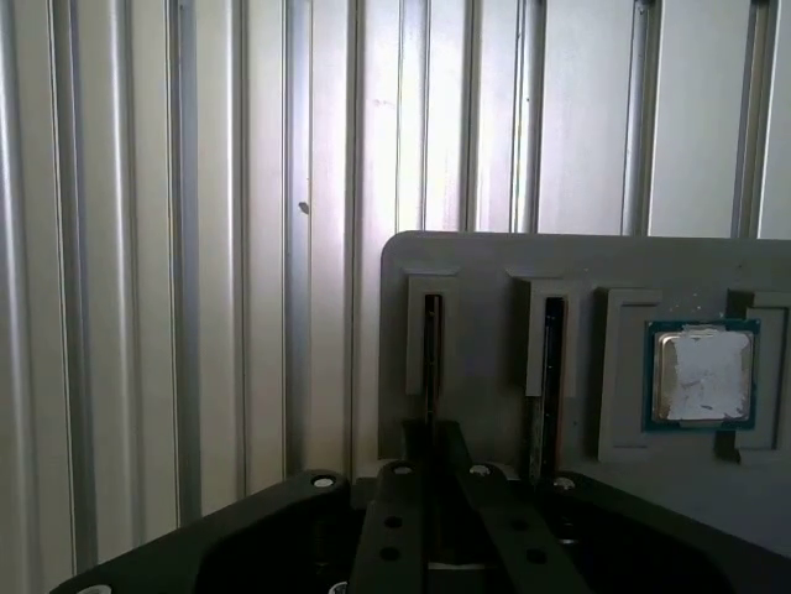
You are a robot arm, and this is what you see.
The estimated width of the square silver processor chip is 1.3 inches.
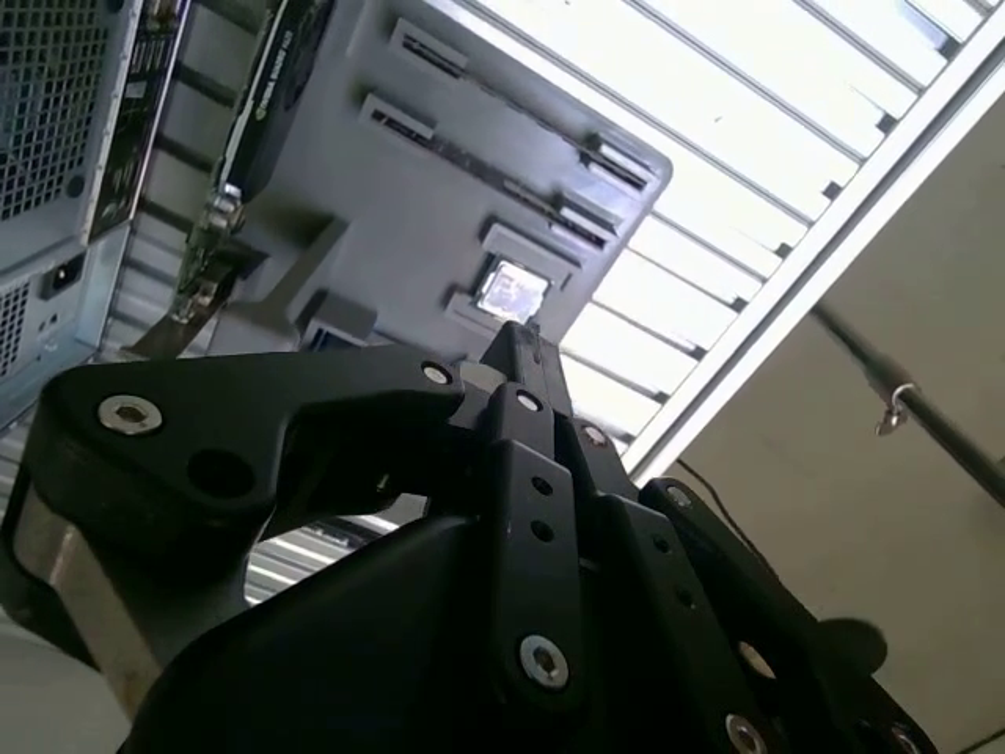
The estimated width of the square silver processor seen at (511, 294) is 1.4 inches.
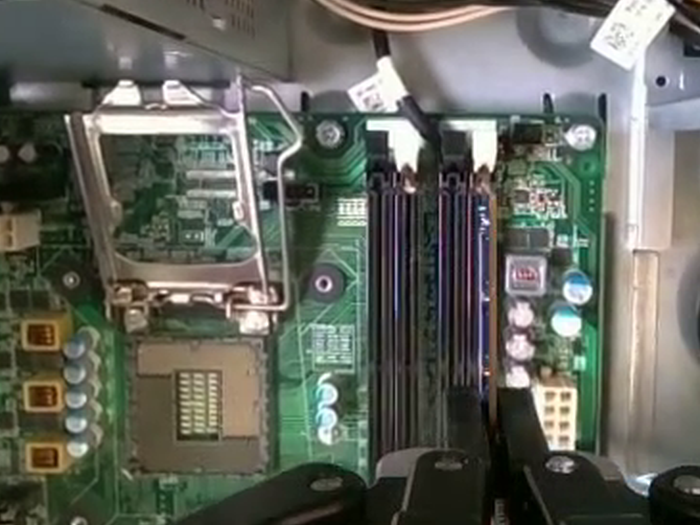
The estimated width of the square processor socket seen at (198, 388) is 1.6 inches.
